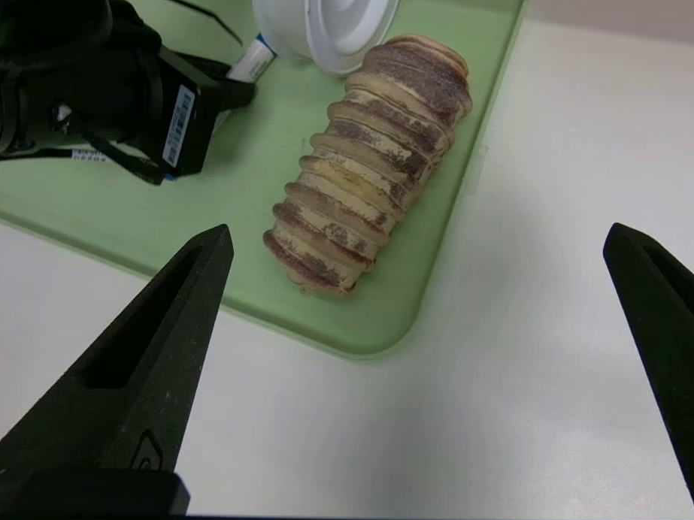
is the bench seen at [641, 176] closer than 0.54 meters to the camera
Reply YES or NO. YES
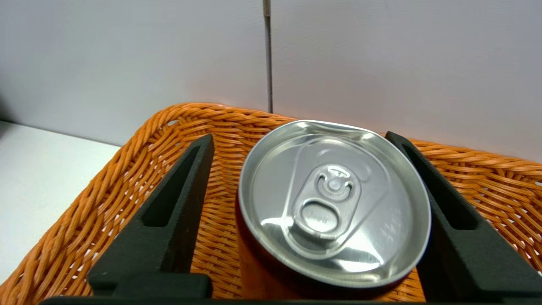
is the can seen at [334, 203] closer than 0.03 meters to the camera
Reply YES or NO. NO
